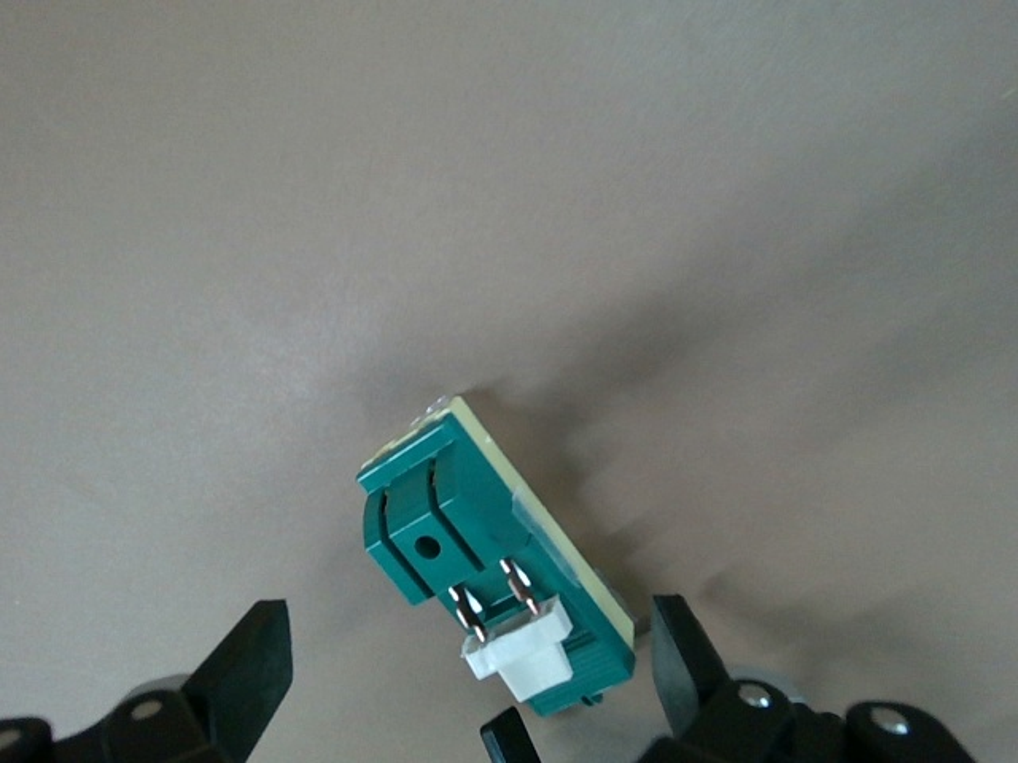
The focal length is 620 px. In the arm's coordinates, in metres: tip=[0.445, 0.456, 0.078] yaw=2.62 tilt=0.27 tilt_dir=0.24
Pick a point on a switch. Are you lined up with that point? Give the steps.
Switch: pixel (462, 525)
Spot straight below the gripper: (504, 525)
Error right in the picture ≈ -0.011 m
Error up in the picture ≈ 0.004 m
Picture right, in the arm's axes = (cos(yaw), sin(yaw)) = (cos(2.62), sin(2.62)) = (-0.867, 0.498)
Picture up, in the arm's axes = (-sin(yaw), cos(yaw)) = (-0.498, -0.867)
Move = error right * picture right + error up * picture up = -0.011 * (-0.867, 0.498) + 0.004 * (-0.498, -0.867) = (0.008, -0.009) m
Goal = tip + move = (0.445, 0.456) + (0.008, -0.009) = (0.453, 0.447) m
Length of the move = sqrt(0.008^2 + (-0.009)^2) = 0.012 m
Lined up (within 0.02 m)? 0.012 < 0.02, so yes
